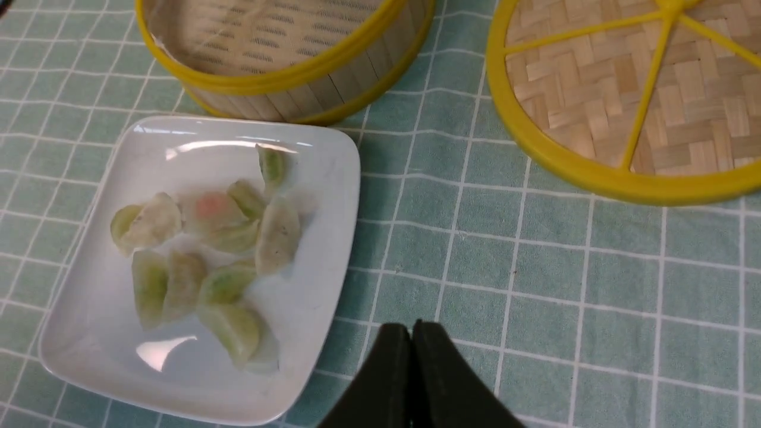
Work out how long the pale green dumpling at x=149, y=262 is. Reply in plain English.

It measures roughly 6.5 cm.

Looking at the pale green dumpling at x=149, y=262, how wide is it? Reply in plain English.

Maybe 2.6 cm.

